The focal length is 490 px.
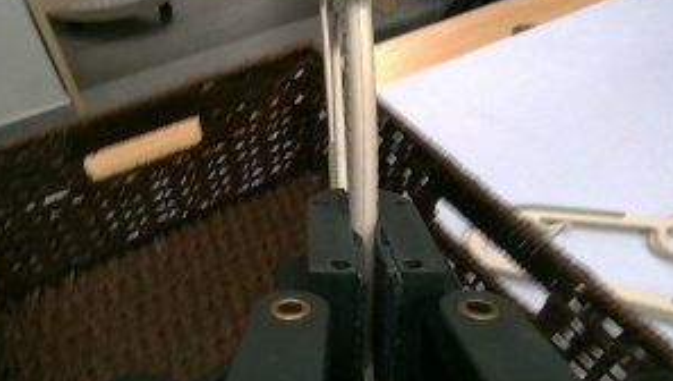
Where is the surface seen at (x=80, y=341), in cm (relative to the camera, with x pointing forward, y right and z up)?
(30.0, -16.4, -9.6)

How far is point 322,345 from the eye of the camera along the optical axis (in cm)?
6.3

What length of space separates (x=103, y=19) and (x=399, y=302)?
1912mm

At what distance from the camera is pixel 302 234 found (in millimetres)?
367

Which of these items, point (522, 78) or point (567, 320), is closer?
point (567, 320)

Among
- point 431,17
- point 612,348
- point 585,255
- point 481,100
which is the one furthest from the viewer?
point 431,17

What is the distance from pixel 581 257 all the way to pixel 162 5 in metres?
1.793

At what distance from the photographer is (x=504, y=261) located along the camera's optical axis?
36.0 centimetres

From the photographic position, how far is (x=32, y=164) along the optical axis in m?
0.275

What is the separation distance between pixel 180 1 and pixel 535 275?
1.969 metres

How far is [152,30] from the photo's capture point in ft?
5.705

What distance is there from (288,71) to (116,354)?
0.219 metres

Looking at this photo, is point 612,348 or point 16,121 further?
point 16,121

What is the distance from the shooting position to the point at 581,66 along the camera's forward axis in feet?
1.806

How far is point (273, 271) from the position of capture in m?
0.341

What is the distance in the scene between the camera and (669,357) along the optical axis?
0.621ft

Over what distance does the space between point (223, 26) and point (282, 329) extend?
6.090 ft

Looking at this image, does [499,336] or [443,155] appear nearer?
[499,336]

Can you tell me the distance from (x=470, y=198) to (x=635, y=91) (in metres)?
0.375

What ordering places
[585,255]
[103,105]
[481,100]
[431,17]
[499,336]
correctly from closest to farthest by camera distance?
[499,336] < [585,255] < [481,100] < [103,105] < [431,17]

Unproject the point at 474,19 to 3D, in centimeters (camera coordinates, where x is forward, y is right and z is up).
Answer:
(65.5, 17.9, 22.3)

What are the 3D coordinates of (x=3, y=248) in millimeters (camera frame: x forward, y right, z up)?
(293, -210, -36)

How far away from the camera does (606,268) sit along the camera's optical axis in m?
0.365
